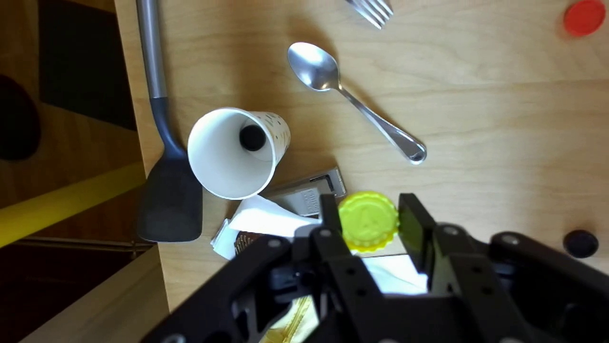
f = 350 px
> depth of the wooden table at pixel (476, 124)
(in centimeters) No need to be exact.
About 38cm.
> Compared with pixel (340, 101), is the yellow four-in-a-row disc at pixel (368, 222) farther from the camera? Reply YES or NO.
NO.
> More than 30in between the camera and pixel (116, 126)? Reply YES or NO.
YES.
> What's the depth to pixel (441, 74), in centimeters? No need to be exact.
About 37cm.
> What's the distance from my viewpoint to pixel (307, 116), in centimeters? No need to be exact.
About 41cm.
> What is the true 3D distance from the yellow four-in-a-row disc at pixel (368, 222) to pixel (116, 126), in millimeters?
About 1473mm.
